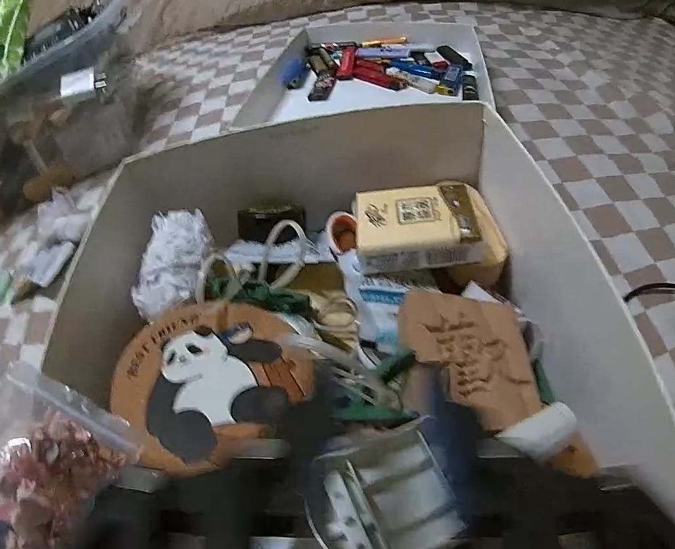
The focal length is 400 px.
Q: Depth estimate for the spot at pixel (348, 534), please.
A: About 11.5 centimetres.
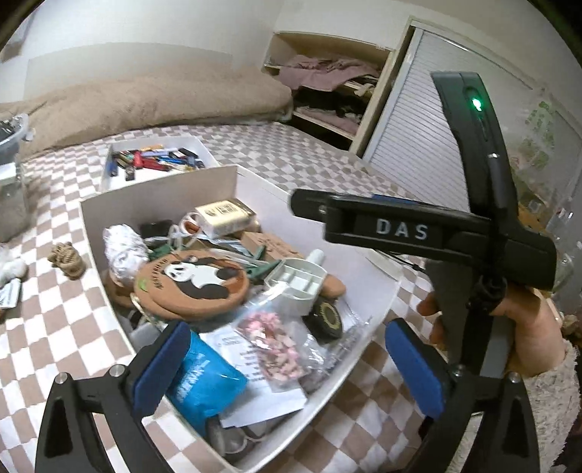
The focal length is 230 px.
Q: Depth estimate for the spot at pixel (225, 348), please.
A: About 16.1 centimetres.
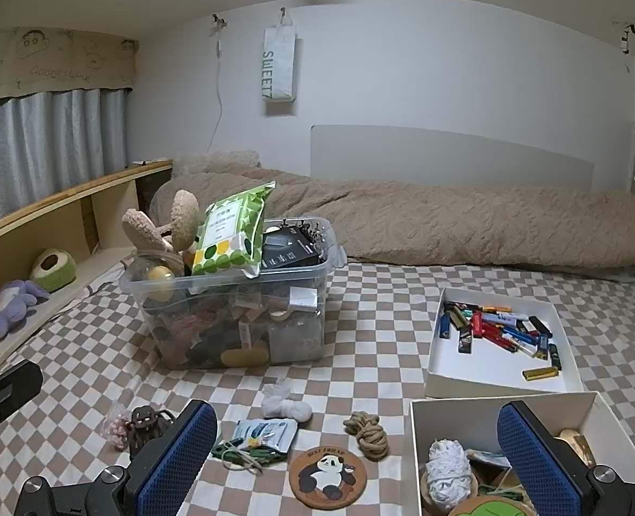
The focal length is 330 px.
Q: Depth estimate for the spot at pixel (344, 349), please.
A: About 60.5 centimetres.
